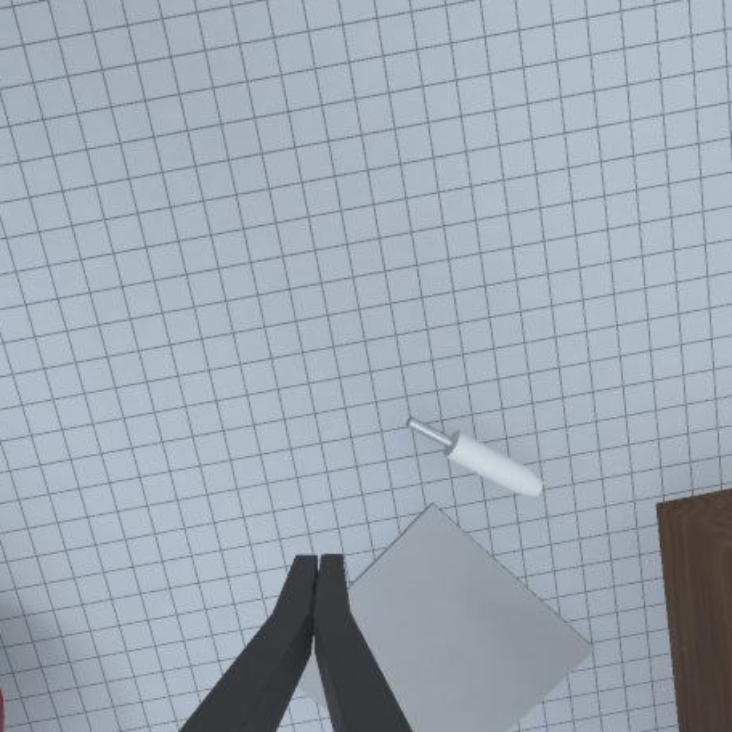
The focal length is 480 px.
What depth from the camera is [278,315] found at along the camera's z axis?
16.9cm

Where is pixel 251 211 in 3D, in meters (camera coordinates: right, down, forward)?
(-0.039, -0.053, 0.165)

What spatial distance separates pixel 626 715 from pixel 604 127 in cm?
22.9

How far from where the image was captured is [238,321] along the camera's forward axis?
169 millimetres

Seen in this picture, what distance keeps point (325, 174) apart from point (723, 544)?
0.177m

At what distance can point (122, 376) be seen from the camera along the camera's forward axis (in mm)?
169

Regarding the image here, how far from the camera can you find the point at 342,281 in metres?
0.169

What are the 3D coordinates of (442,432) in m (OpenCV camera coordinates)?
(0.027, 0.024, 0.171)

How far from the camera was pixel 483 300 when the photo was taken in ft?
0.565

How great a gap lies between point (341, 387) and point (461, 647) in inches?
4.50

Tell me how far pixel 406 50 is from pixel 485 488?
15.5 centimetres

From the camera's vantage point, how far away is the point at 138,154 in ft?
0.527

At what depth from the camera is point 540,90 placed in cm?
16.5

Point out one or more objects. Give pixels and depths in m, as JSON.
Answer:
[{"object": "plug", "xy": [482, 459], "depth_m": 0.168}, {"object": "tile", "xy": [455, 641], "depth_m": 0.185}]

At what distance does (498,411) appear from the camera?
0.177 m
